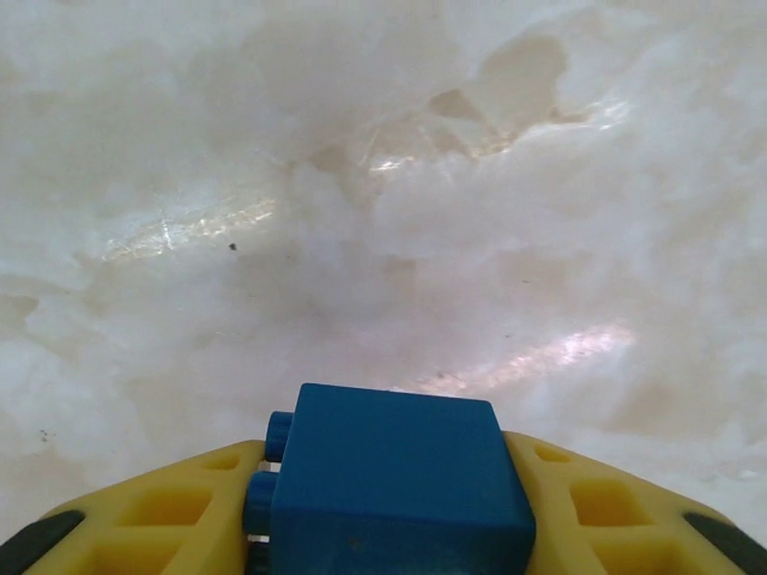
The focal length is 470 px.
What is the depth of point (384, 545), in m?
0.062
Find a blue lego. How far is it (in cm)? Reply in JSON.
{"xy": [392, 482], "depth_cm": 6.6}
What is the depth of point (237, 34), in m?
0.119
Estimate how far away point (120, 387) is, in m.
0.139
